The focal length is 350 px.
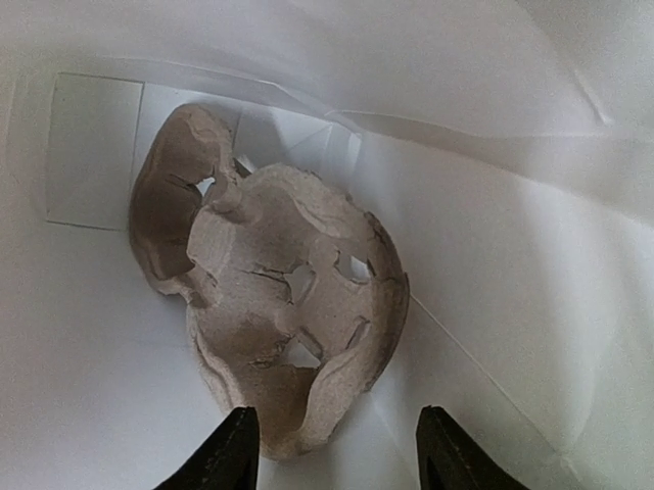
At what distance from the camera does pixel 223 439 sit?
73 millimetres

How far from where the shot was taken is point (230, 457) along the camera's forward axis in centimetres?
7.1

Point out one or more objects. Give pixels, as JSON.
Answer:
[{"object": "cardboard carrier", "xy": [277, 317]}]

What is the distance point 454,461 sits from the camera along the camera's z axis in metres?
0.07

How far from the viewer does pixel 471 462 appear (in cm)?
6.1

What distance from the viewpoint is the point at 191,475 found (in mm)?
57
